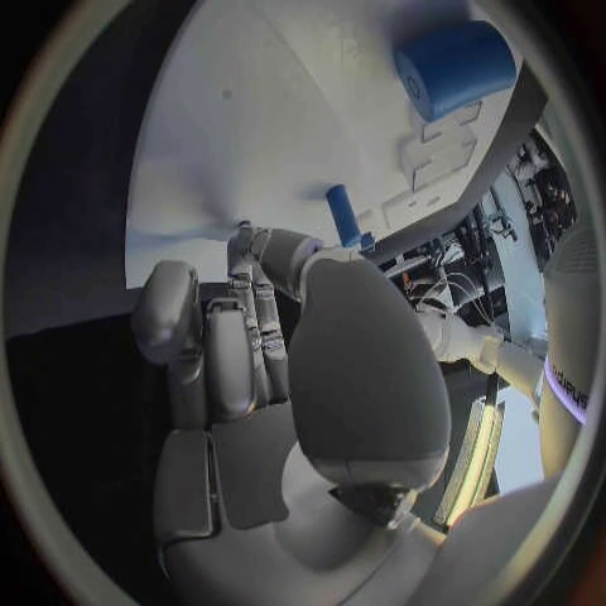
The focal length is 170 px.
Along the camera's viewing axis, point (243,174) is 83 mm out.
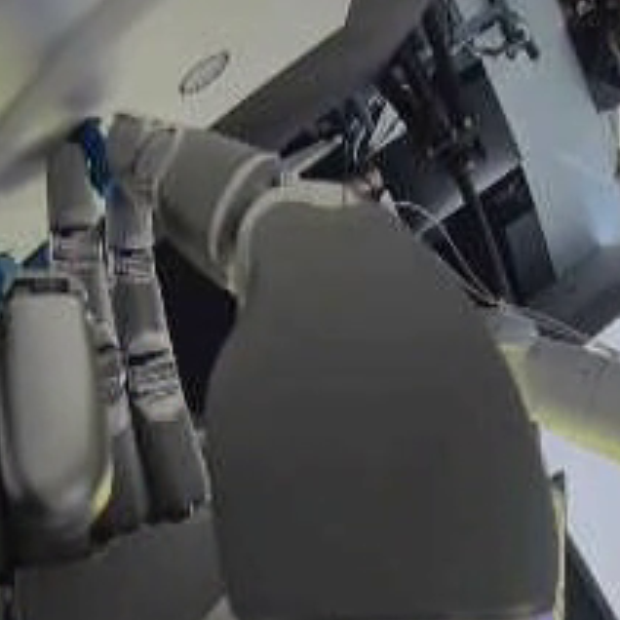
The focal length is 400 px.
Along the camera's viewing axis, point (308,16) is 175 mm out.
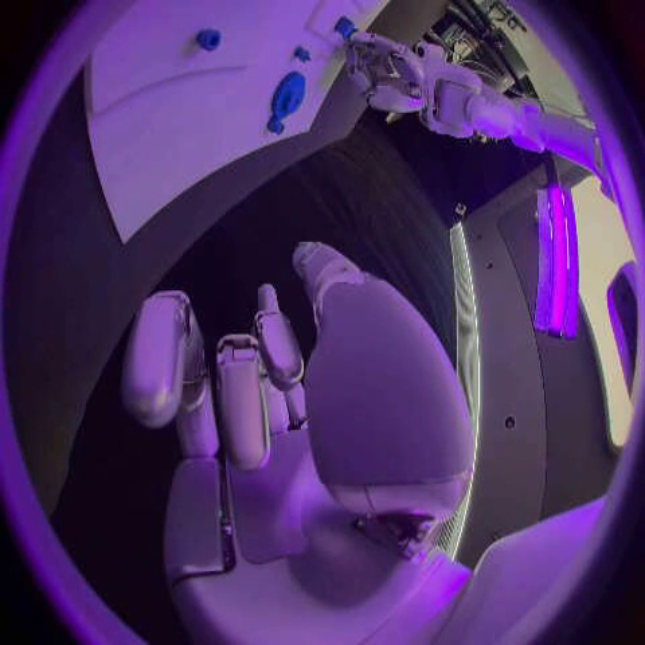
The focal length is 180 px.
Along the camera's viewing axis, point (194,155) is 130 mm out.
